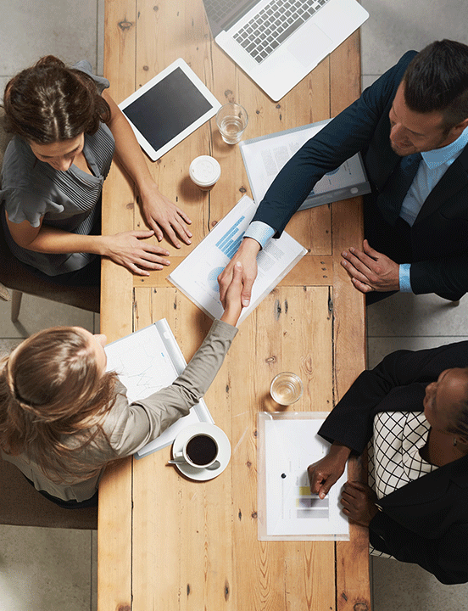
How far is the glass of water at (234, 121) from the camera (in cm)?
154.8
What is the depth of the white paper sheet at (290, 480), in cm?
134.8
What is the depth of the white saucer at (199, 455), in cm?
134.8
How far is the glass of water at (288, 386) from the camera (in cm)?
139.7
